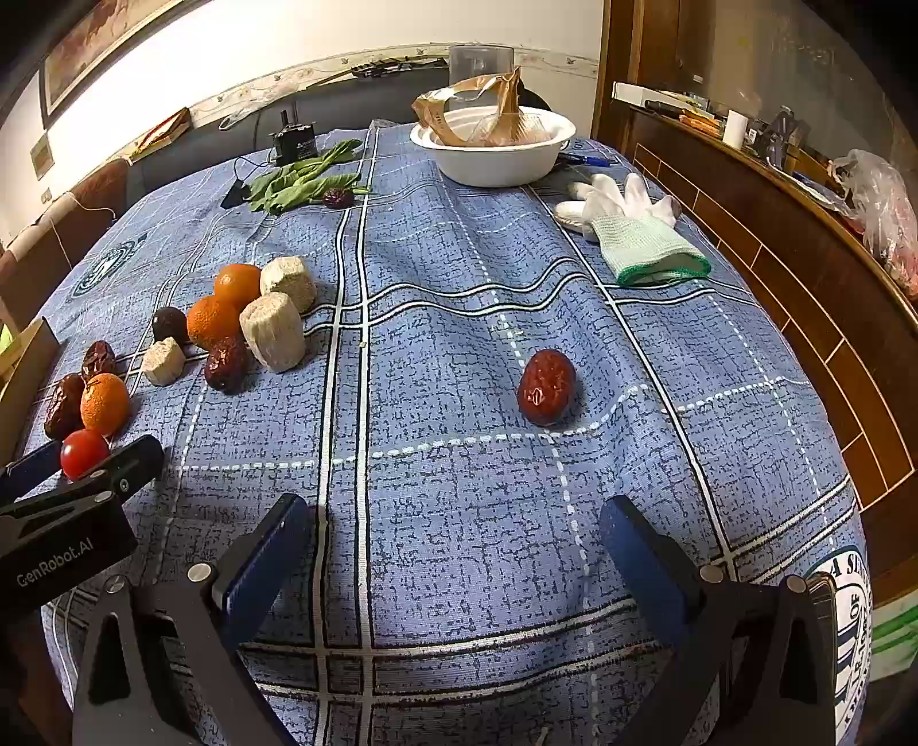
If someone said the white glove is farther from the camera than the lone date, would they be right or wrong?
Right

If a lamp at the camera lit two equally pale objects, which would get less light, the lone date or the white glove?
The white glove

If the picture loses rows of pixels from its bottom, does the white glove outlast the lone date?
Yes

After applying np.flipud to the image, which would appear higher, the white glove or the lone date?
The lone date

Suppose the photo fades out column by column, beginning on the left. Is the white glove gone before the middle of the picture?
No

